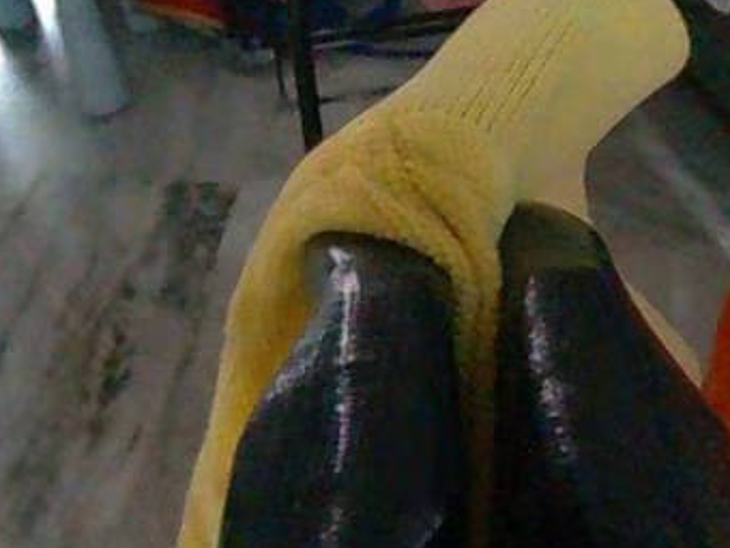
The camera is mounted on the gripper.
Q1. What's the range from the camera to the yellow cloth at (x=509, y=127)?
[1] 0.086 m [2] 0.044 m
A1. [1] 0.086 m

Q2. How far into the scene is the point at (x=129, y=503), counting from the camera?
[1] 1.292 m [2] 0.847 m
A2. [2] 0.847 m

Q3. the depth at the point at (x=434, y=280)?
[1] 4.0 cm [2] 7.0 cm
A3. [2] 7.0 cm

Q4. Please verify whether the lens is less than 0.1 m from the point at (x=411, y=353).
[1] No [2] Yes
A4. [2] Yes

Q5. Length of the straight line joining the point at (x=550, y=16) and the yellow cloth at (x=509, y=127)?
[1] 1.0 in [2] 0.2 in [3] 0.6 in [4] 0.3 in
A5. [1] 1.0 in

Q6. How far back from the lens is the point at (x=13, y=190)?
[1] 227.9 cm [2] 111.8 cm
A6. [2] 111.8 cm

